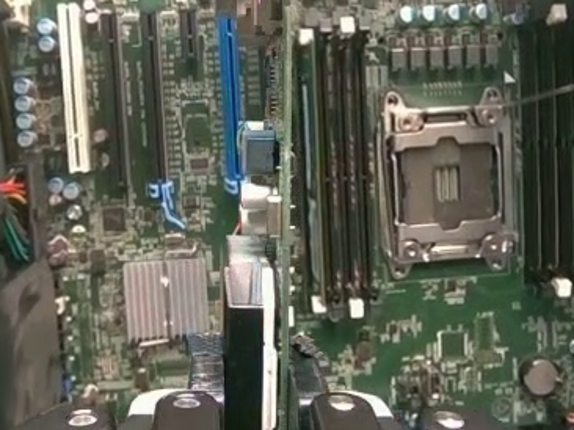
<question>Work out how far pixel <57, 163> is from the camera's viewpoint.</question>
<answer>31.4 centimeters</answer>
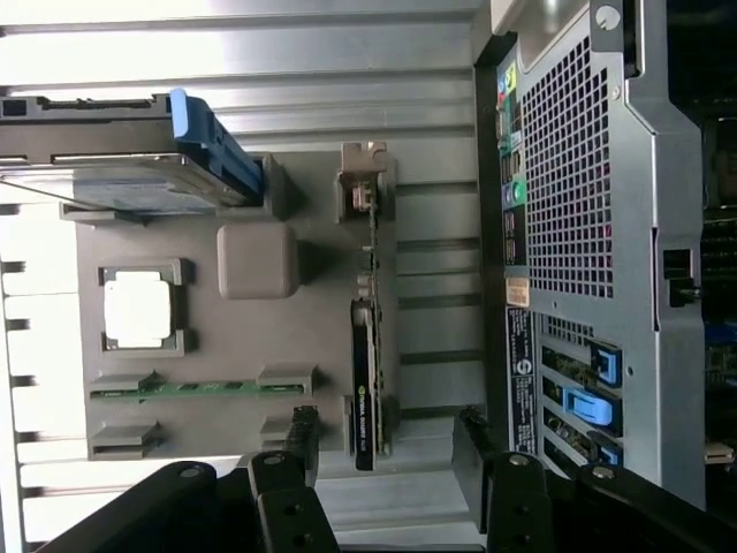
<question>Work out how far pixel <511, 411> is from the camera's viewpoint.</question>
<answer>31.0 centimeters</answer>
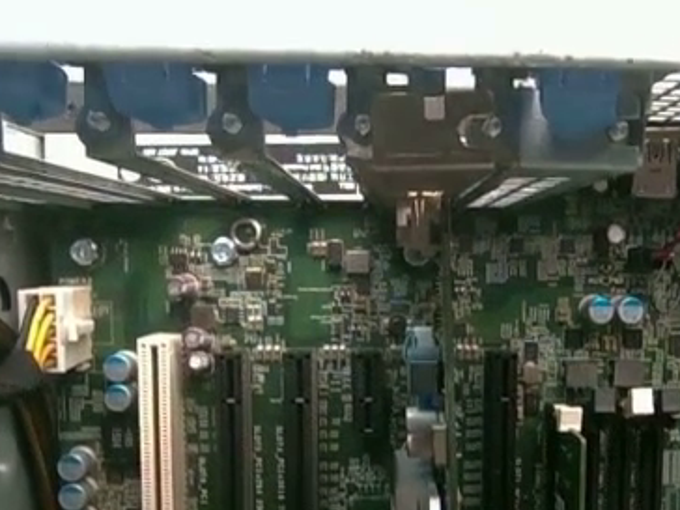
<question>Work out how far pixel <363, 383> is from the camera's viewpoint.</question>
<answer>21.9 centimeters</answer>
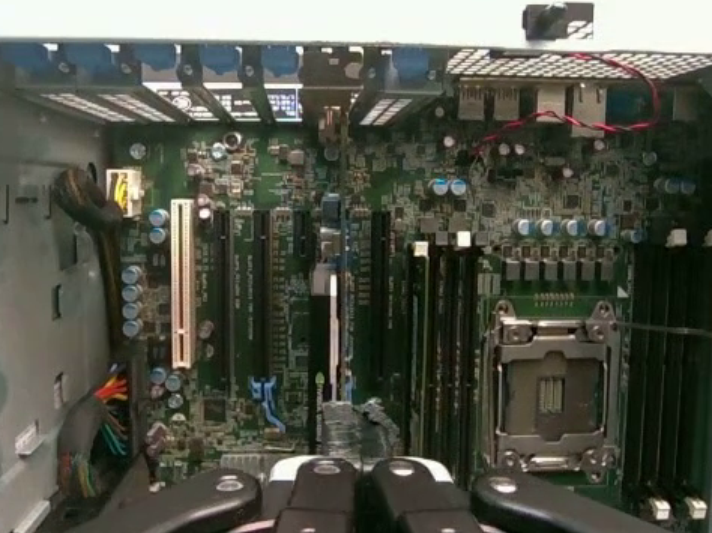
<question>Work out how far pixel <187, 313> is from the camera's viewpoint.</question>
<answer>29.4 centimeters</answer>
